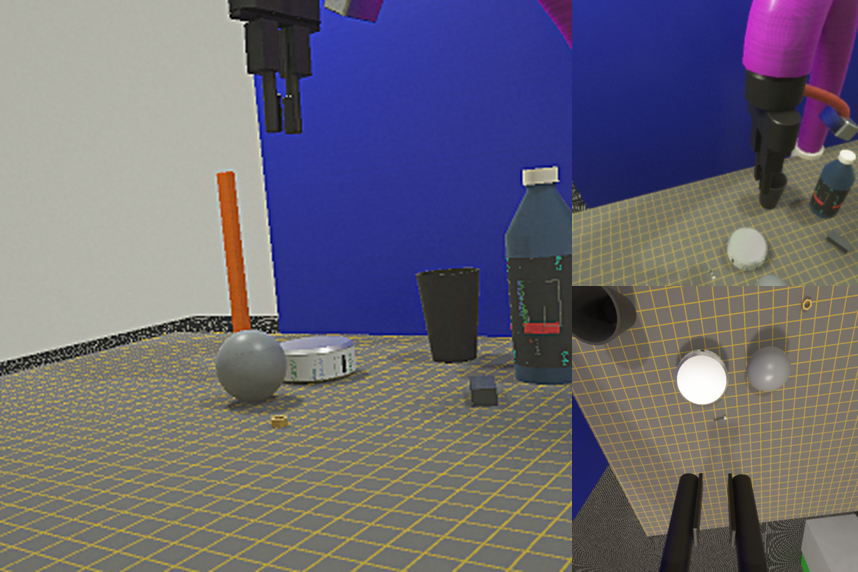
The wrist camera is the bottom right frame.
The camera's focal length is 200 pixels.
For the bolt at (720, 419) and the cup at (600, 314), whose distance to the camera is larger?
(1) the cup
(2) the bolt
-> 2
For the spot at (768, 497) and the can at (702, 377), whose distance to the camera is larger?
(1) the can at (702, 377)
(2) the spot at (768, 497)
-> 2
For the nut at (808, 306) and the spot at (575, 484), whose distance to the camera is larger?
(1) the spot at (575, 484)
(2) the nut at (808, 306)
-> 1
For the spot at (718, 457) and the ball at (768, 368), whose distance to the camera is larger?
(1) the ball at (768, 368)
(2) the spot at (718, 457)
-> 2
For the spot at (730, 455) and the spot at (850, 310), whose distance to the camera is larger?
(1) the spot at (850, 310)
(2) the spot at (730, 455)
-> 2
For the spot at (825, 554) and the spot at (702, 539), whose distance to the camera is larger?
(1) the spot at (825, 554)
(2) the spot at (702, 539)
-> 2
